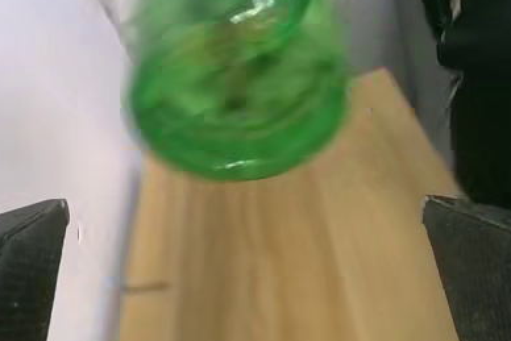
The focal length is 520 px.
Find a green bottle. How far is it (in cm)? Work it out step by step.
Pixel: (237, 92)
Edges: (134, 60), (344, 60)
Size in the image = 344 - 134 = 210 px
Real size ≈ 4.2 cm
Distance = focal length · real size / size in the image = 520 · 4.2 / 210 = 10.4 cm
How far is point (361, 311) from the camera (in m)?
0.358
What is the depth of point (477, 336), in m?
0.084
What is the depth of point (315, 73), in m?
0.102
